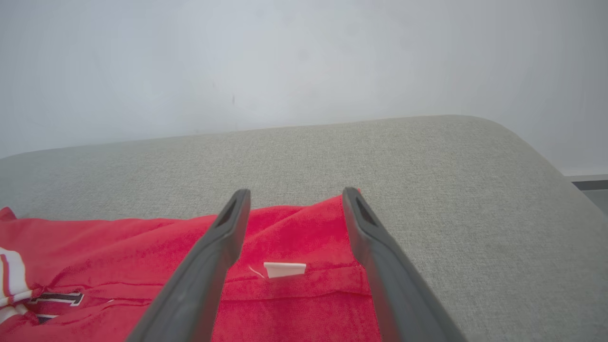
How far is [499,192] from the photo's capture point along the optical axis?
232mm

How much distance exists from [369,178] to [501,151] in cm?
17.8

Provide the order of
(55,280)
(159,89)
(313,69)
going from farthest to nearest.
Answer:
1. (159,89)
2. (313,69)
3. (55,280)

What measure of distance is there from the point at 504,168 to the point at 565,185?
60 mm

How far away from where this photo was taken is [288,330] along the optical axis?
152mm

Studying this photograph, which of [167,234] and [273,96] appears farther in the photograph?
[273,96]

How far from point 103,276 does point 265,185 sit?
0.557 ft

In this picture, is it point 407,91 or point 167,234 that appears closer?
point 167,234

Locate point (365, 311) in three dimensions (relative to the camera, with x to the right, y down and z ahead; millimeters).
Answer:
(41, 83, 155)

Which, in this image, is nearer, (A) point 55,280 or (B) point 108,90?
(A) point 55,280

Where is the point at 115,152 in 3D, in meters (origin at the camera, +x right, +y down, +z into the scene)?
(-0.326, -0.062, 0.395)

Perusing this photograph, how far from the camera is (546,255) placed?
17.9 centimetres

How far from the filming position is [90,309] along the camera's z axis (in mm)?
171

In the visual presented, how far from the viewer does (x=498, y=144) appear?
297 mm

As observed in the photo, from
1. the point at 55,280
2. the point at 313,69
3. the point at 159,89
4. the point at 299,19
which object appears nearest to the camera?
the point at 55,280

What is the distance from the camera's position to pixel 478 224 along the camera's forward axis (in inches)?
8.06

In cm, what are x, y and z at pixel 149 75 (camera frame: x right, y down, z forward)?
(-32.3, -23.6, 47.8)

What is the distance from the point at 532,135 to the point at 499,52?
216 mm

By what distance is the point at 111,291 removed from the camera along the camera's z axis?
0.18 m

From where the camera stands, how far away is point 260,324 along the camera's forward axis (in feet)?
0.51

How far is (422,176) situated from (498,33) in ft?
1.12

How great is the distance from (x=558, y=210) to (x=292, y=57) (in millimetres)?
437

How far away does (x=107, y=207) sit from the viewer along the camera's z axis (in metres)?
0.28
